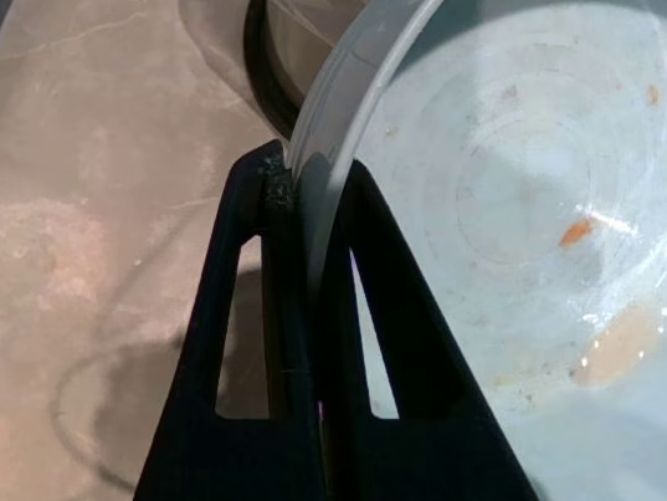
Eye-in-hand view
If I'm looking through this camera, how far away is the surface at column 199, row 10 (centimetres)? ~72.5 cm
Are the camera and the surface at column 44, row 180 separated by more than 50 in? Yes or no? no
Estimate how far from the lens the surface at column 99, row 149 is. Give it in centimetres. ~69.2 cm
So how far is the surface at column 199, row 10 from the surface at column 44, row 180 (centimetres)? ~21.1 cm
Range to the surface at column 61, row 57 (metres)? ~0.701 m
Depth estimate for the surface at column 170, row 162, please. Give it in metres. ~0.696 m
